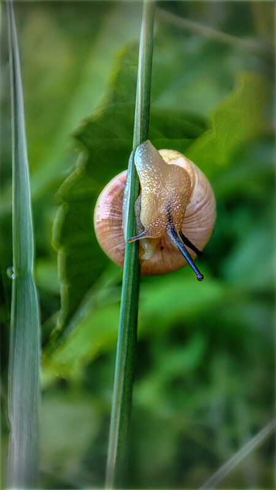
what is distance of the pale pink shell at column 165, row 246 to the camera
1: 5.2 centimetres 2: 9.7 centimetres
2

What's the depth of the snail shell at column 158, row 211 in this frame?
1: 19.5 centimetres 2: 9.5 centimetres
2

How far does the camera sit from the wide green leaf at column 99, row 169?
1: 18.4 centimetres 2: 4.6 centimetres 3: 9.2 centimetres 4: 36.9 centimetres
3

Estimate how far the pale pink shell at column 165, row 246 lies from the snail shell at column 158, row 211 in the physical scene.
0.6 centimetres

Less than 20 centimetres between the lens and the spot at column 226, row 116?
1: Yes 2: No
1

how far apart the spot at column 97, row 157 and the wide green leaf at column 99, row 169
0.2 centimetres

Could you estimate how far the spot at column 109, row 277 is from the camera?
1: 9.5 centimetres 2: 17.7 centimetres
1

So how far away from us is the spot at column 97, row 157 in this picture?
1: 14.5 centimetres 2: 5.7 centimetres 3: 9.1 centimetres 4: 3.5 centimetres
3

